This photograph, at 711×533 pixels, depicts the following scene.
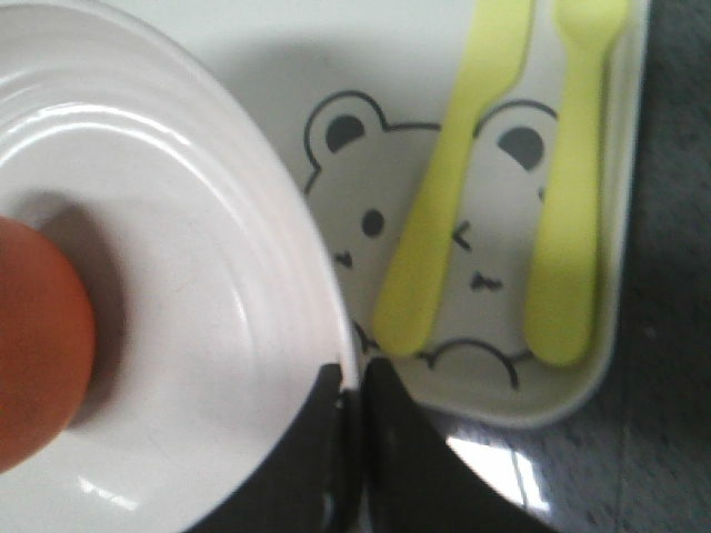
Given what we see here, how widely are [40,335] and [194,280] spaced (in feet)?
0.13

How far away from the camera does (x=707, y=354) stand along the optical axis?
0.18m

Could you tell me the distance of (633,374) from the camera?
0.611ft

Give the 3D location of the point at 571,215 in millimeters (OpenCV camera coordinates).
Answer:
(75, -13, 187)

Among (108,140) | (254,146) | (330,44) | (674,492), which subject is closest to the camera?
(254,146)

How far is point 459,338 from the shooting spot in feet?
0.66

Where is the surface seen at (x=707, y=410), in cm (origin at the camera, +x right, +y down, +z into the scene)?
(11.5, 5.1, 17.9)

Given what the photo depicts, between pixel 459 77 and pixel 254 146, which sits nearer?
pixel 254 146

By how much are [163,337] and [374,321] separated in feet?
0.27

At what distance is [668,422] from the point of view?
0.597ft

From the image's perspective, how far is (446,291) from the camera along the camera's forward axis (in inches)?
7.98

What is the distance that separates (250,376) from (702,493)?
5.93 inches

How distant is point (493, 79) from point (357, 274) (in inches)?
3.52

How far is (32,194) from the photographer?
16.2 centimetres

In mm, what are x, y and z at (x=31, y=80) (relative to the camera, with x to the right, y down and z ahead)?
(-88, -48, 151)

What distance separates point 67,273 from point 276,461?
0.341 feet

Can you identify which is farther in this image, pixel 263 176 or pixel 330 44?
pixel 330 44

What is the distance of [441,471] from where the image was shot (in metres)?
0.07

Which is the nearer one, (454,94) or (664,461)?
(664,461)

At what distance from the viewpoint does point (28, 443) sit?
0.14 metres

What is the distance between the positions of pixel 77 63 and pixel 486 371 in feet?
0.52

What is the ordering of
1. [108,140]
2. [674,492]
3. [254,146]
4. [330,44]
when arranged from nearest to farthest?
1. [254,146]
2. [108,140]
3. [674,492]
4. [330,44]

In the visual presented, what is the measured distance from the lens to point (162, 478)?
15.2 cm
